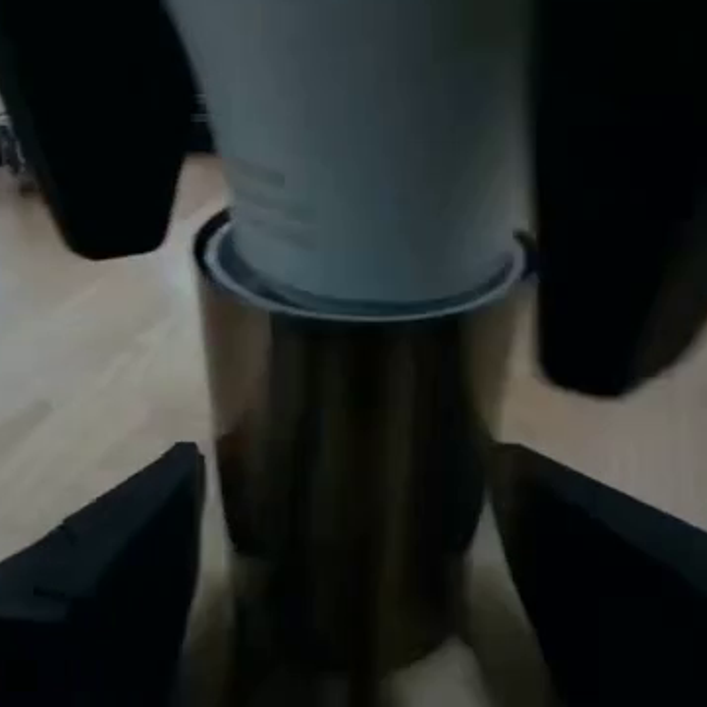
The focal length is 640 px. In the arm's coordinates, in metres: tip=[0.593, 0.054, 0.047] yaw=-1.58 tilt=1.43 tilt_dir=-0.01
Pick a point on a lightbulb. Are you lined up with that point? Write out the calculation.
Lightbulb: at (364, 138)
Going straight down, the gripper lands at: (341, 633)
Gap right in the image ≈ -0.002 m
Gap up in the image ≈ -0.019 m (measured in the arm's xy plane; from this camera angle, the point appears above the landing spot)
Image right, in the arm's axes = (cos(yaw), sin(yaw)) = (cos(-1.58), sin(-1.58)) = (-0.009, -1.000)
Image up, in the arm's axes = (-sin(yaw), cos(yaw)) = (1.000, -0.009)
Move = gap right × image right + gap up × image up = -0.002 × (-0.009, -1.000) + (-0.019) × (1.000, -0.009) = (-0.019, 0.002) m
Goal = tip + move = (0.593, 0.054) + (-0.019, 0.002) = (0.574, 0.056) m
Distance to move = √((-0.019)² + 0.002²) = 0.019 m
Lined up (within 0.02 m)? 0.019 < 0.02, so yes
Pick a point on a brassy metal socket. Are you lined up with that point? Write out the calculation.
Brassy metal socket: at (344, 452)
Going straight down, the gripper lands at: (341, 633)
Gap right in the image ≈ -0.003 m
Gap up in the image ≈ -0.018 m (measured in the arm's xy plane; from this camera angle, the point appears above the landing spot)
Image right, in the arm's axes = (cos(yaw), sin(yaw)) = (cos(-1.58), sin(-1.58)) = (-0.009, -1.000)
Image up, in the arm's axes = (-sin(yaw), cos(yaw)) = (1.000, -0.009)
Move = gap right × image right + gap up × image up = -0.003 × (-0.009, -1.000) + (-0.018) × (1.000, -0.009) = (-0.018, 0.003) m
Goal = tip + move = (0.593, 0.054) + (-0.018, 0.003) = (0.575, 0.057) m
Distance to move = √((-0.018)² + 0.003²) = 0.018 m
Lined up (within 0.02 m)? 0.018 < 0.02, so yes
